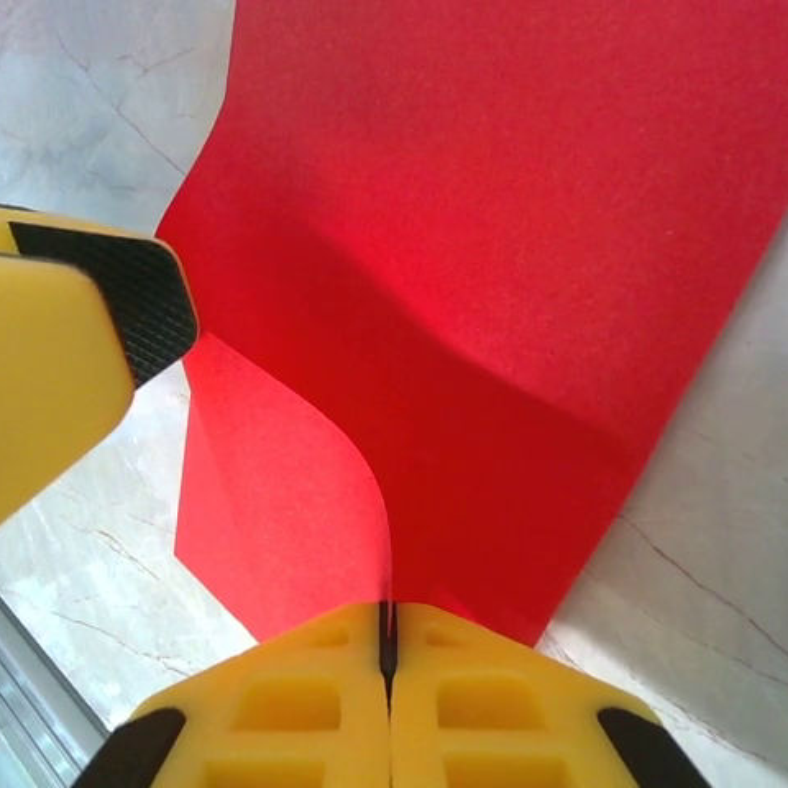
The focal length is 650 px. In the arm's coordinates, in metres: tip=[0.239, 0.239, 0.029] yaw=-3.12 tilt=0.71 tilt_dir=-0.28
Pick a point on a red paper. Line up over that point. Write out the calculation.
Red paper: pixel (470, 230)
Spot straight below the gripper: (462, 583)
Gap right in the picture ≈ 0.001 m
Gap up in the picture ≈ 0.056 m
Picture right, in the arm's axes = (cos(yaw), sin(yaw)) = (cos(-3.12), sin(-3.12)) = (-1.000, -0.022)
Picture up, in the arm's axes = (-sin(yaw), cos(yaw)) = (0.022, -1.000)
Move = gap right * picture right + gap up * picture up = 0.001 * (-1.000, -0.022) + 0.056 * (0.022, -1.000) = (0.000, -0.056) m
Target = tip + move = (0.239, 0.239) + (0.000, -0.056) = (0.239, 0.183) m
Length of the move = sqrt(0.000^2 + (-0.056)^2) = 0.056 m
Lined up to begin with (within 0.02 m)? 0.056 >= 0.02, so no
